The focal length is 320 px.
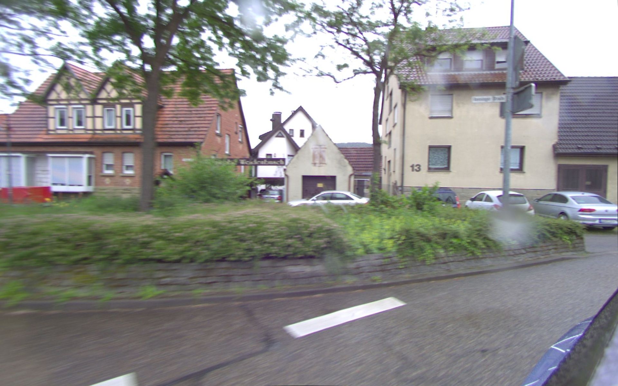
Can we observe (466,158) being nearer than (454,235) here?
No

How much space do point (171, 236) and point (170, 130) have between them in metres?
18.0

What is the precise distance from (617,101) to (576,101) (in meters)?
2.18

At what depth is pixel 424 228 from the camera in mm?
6034

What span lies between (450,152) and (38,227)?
18.2m

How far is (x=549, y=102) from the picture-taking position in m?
16.8

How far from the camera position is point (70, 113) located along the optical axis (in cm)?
2120

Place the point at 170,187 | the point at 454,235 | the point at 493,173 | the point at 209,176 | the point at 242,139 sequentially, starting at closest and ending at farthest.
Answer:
1. the point at 454,235
2. the point at 170,187
3. the point at 209,176
4. the point at 493,173
5. the point at 242,139

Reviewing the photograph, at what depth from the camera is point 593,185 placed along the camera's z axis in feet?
55.0

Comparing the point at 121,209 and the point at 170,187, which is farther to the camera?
the point at 170,187

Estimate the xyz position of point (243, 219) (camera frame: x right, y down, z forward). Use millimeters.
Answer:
(-868, 415, 4503)

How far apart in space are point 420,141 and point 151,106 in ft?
48.8

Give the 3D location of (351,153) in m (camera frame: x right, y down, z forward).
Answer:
(4.47, -3.30, 30.79)

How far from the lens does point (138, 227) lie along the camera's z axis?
13.6ft

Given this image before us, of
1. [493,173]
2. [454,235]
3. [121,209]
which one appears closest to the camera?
[454,235]

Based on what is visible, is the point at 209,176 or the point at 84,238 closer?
the point at 84,238

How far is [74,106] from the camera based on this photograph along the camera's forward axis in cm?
2100

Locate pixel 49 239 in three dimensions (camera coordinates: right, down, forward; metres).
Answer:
(-3.27, 0.62, 4.09)

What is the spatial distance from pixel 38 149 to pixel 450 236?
26.0m

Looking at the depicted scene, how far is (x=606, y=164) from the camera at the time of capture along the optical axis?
1662 centimetres

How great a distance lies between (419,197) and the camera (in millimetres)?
7956

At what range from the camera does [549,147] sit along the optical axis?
1688 centimetres

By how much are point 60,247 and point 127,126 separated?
1916 cm
